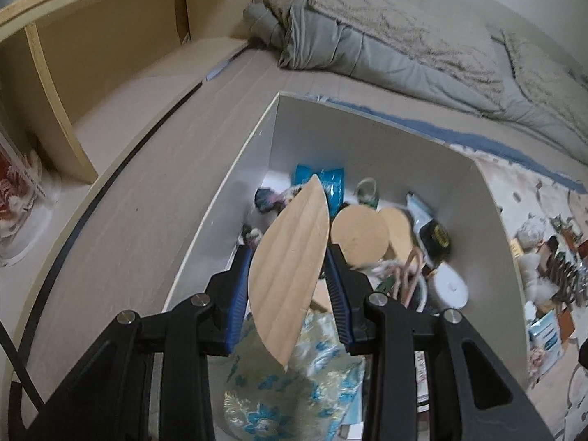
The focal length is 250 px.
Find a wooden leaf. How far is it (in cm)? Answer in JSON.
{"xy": [285, 269], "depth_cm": 10.8}
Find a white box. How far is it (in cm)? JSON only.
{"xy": [310, 132], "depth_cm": 28.7}
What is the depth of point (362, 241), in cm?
24.4
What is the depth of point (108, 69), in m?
0.459
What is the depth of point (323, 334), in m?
0.142
